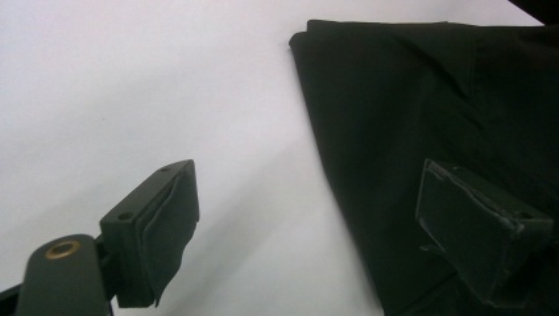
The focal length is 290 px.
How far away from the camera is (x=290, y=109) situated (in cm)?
19.1

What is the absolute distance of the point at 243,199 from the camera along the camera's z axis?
0.152 meters

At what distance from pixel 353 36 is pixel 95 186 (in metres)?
0.209

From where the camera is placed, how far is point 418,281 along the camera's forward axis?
0.150 m

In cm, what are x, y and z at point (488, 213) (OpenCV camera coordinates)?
(4.9, 1.3, 6.6)

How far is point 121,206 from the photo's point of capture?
69 mm

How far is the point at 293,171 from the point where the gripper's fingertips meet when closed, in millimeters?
55

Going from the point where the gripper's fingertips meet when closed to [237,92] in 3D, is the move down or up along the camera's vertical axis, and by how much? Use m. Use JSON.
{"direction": "up", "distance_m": 0.050}

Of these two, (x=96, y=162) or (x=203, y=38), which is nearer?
(x=96, y=162)

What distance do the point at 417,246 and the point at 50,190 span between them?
7.41 inches

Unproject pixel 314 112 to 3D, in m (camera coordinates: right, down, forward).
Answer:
(0.023, -0.030, 0.190)

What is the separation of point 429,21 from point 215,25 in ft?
0.760

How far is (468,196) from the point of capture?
73mm

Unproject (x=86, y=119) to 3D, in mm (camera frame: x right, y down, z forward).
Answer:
(-103, -21, 151)

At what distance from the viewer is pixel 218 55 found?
19.8cm

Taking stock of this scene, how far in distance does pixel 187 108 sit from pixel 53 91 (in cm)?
7.0

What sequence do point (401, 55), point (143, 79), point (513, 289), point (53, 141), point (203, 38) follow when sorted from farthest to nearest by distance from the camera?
point (401, 55) > point (203, 38) > point (143, 79) > point (53, 141) > point (513, 289)

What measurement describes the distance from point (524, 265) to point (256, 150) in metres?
0.129

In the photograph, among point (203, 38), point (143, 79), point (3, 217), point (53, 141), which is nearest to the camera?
point (3, 217)

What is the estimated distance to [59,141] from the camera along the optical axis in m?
0.142

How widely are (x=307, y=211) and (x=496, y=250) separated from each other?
10.1 centimetres

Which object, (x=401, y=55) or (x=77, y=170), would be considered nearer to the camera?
(x=77, y=170)

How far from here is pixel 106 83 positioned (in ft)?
0.540

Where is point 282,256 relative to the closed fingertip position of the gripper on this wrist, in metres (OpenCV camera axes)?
(-0.008, 0.042, 0.030)

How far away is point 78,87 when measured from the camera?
15.9cm

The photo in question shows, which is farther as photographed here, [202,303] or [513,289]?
[202,303]

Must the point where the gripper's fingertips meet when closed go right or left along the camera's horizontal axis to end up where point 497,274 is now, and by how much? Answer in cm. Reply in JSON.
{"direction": "right", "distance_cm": 3.9}
